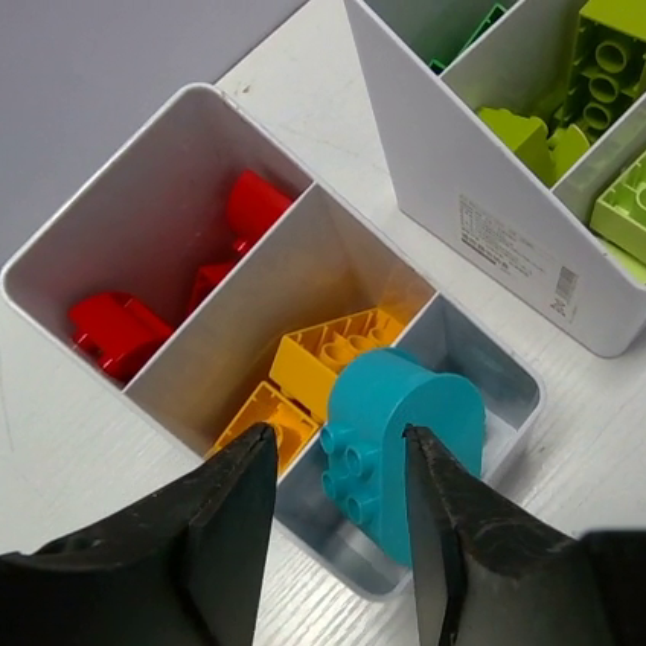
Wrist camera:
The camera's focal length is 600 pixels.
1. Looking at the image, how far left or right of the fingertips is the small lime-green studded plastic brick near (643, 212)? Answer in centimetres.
About 11.7 centimetres to the right, I think.
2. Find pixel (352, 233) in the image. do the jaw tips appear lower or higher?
In the image, the jaw tips appear lower than pixel (352, 233).
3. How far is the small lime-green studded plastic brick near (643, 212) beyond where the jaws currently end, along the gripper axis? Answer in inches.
4.6 inches along the approach axis.
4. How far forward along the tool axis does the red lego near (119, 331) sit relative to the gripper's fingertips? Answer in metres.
Something like 0.053 metres.
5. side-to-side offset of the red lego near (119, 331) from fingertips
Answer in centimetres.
7.5 centimetres to the left or so.
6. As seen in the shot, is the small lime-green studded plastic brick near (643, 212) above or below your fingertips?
In the shot, the small lime-green studded plastic brick near (643, 212) is above the fingertips.
